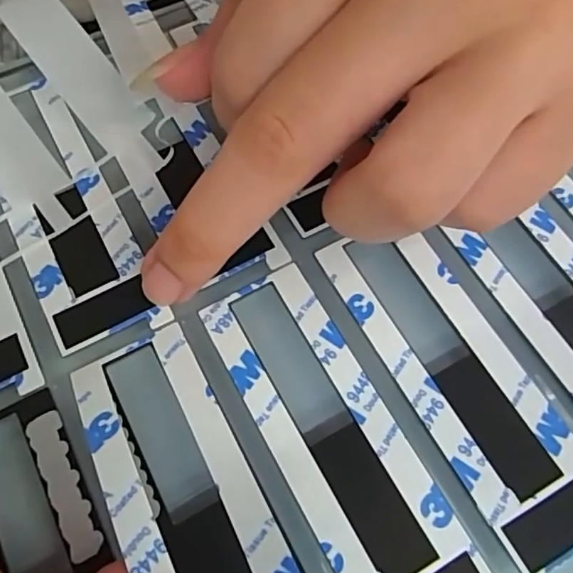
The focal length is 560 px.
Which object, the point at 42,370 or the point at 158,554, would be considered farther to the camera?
the point at 42,370

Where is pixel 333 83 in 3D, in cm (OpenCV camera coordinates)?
(0.8, -3.6, 10.0)

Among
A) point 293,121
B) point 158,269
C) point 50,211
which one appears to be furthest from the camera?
point 50,211

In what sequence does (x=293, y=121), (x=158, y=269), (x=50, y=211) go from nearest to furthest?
(x=293, y=121) → (x=158, y=269) → (x=50, y=211)

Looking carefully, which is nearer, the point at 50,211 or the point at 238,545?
the point at 238,545

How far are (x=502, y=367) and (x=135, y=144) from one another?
0.371 feet

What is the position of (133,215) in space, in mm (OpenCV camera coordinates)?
(-41, -19, 153)

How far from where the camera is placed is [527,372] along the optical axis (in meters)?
0.13

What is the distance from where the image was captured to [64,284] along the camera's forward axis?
144 mm

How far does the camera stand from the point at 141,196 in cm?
15.5

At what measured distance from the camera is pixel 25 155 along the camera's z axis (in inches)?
6.23

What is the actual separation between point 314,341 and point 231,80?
0.06 metres

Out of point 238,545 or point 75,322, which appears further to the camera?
point 75,322

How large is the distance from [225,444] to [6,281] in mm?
72

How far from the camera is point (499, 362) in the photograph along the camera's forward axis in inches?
5.14

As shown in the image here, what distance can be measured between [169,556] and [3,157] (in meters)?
0.12

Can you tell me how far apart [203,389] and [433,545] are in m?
0.06

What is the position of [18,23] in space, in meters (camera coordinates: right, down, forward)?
(-0.077, -0.075, 0.166)

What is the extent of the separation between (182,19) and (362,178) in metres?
0.12

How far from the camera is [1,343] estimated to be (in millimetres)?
138

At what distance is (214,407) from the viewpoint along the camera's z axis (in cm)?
12.6

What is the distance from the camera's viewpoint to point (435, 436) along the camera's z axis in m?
0.12

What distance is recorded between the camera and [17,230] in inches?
5.96
